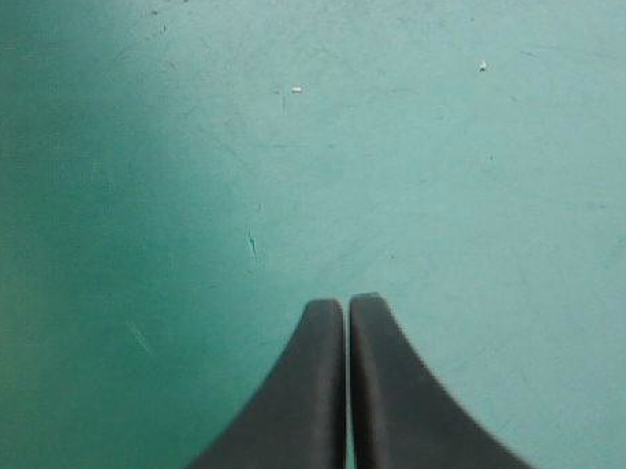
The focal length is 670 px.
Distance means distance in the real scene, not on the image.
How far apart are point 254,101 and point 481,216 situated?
0.111 metres

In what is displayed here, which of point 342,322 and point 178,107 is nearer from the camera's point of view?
point 342,322

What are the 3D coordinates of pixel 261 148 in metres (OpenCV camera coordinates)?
(-0.022, -0.037, 0.287)

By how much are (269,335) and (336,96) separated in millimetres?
110

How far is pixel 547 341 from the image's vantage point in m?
0.243

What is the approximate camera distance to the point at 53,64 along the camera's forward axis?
0.318 metres

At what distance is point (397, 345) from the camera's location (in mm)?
98

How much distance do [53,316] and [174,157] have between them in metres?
0.078

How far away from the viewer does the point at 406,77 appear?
0.971ft

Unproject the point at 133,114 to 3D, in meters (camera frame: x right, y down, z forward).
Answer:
(-0.080, -0.054, 0.302)

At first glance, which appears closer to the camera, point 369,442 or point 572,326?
point 369,442

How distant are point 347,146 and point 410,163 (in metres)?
0.028

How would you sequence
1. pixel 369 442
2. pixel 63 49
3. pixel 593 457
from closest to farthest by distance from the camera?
pixel 369 442
pixel 593 457
pixel 63 49

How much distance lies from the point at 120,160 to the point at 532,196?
0.172m

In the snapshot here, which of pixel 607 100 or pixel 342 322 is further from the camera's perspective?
pixel 607 100

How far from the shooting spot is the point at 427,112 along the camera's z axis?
287 mm

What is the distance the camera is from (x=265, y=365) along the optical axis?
9.82 inches

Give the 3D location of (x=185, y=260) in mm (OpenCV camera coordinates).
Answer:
(-50, 10, 269)

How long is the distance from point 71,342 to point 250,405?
19.4 cm

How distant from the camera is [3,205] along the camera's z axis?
0.946 ft

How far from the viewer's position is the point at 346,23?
31.2 cm

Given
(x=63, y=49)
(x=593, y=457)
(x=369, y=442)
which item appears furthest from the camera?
(x=63, y=49)

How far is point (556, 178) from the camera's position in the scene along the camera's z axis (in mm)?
268
